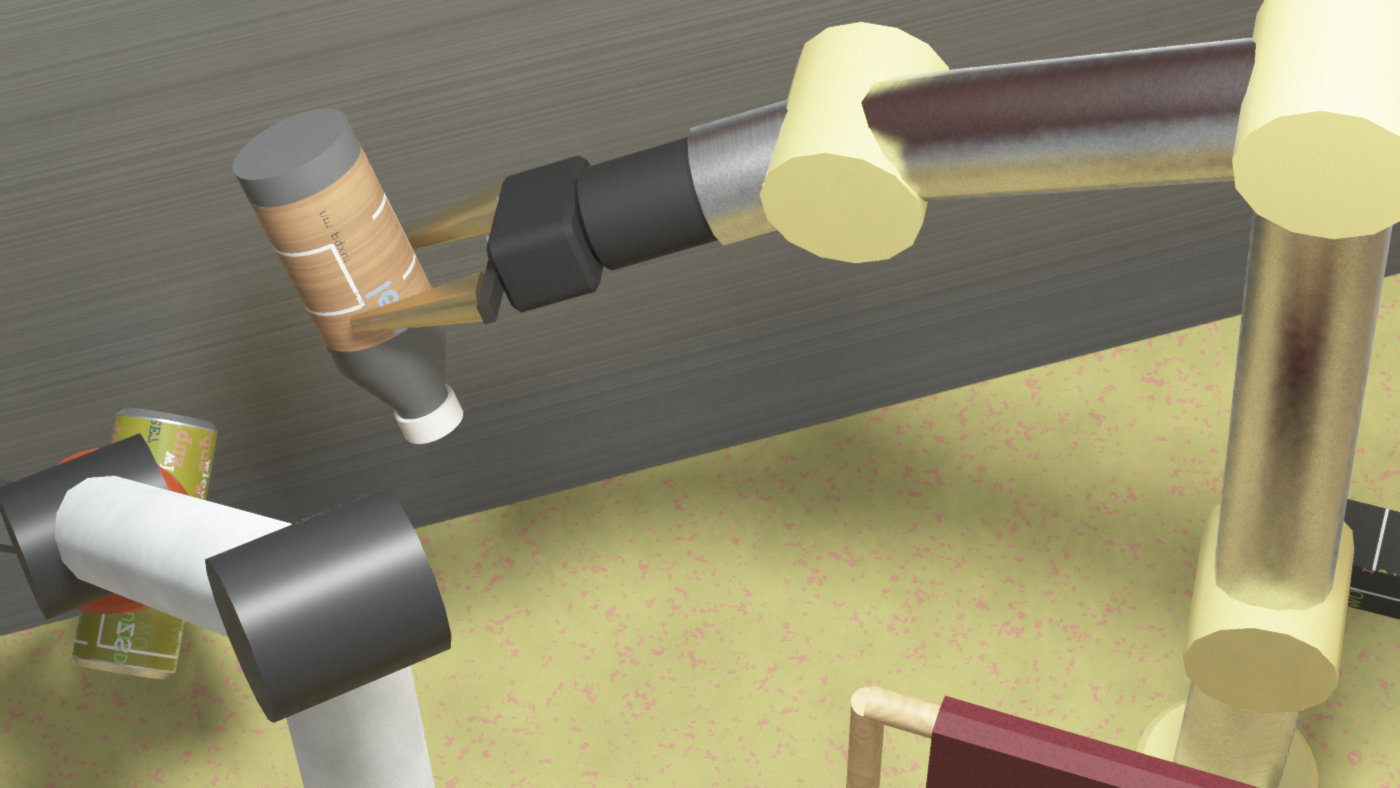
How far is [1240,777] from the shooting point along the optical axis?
1.544 meters

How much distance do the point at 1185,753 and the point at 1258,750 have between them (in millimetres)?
49

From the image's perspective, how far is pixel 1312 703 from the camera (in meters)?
1.455

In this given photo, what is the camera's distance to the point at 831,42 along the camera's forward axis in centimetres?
136.2

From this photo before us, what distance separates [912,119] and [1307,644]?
0.316 meters

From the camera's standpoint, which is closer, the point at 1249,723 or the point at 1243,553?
the point at 1243,553

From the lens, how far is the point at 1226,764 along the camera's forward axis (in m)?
1.538

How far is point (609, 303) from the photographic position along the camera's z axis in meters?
1.706

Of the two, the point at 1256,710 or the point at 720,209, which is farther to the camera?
the point at 1256,710

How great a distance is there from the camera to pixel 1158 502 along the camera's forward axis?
1734 mm

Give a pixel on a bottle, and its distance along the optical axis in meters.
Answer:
(348,262), 1.392 meters

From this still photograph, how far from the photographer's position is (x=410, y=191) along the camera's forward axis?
5.195 ft

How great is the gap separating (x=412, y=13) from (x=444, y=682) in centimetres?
38.4

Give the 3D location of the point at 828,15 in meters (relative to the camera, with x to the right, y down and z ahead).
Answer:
(0.065, -0.192, 1.576)

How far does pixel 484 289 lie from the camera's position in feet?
4.510

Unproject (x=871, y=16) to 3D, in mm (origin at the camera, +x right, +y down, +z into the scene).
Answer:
(88, -193, 1586)

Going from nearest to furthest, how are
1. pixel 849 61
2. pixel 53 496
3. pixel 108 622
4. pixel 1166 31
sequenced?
pixel 53 496 < pixel 849 61 < pixel 108 622 < pixel 1166 31

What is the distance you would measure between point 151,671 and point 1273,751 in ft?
1.848
